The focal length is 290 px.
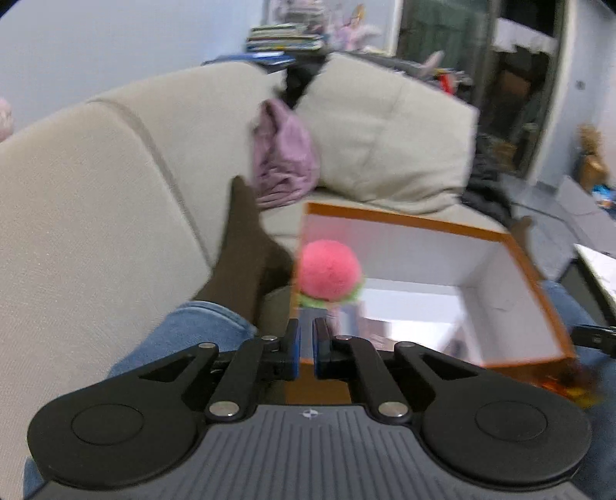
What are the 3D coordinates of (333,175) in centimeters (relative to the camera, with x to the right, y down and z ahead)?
(4.7, -16.6, 57.0)

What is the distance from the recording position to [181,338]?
0.227 meters

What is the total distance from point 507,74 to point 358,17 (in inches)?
88.66

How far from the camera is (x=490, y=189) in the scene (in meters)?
0.660

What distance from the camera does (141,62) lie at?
1.520 feet

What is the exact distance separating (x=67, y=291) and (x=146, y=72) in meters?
0.592

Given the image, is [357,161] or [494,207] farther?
[494,207]

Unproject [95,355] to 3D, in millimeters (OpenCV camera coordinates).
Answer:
(-193, 88, 193)

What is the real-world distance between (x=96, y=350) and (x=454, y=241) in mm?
445

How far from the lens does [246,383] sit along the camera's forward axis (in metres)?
0.070

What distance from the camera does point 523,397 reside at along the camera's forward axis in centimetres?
5.2

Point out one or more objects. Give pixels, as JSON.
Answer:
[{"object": "box", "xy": [519, 246]}]

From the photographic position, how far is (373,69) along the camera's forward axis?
0.634 metres

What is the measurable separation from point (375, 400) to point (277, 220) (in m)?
0.486

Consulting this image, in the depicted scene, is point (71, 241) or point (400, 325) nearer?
point (71, 241)

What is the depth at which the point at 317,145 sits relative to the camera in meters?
0.570

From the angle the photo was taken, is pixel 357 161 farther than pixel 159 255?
Yes

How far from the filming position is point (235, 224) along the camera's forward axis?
0.437 metres
